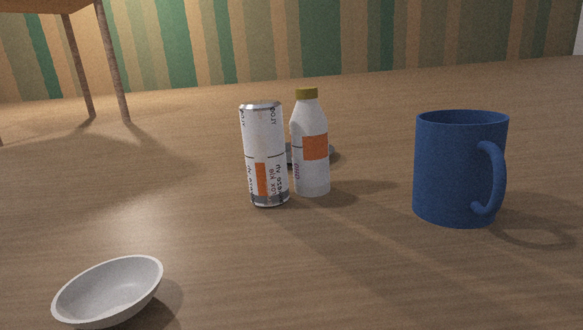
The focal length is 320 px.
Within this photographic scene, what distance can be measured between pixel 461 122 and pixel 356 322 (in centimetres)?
26.6

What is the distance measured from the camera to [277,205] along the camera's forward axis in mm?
410

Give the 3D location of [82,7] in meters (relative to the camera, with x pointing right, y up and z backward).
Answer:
(-0.804, 0.606, -1.215)

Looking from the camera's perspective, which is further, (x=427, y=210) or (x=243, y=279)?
(x=427, y=210)

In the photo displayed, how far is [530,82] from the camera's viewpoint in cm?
137.9

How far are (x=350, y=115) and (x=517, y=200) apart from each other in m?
0.646

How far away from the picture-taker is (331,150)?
1.940 feet

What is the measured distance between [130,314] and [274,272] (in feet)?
0.384

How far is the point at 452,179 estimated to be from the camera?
1.040 ft

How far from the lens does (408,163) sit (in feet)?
1.735

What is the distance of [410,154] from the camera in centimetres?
57.6

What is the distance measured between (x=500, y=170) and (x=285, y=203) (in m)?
0.245

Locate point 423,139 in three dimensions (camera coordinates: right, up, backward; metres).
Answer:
(0.138, 0.027, -0.331)

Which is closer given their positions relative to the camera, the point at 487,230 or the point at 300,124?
the point at 487,230

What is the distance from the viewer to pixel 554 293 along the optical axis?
237mm

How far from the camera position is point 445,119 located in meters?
0.376

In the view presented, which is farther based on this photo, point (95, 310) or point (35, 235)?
point (35, 235)
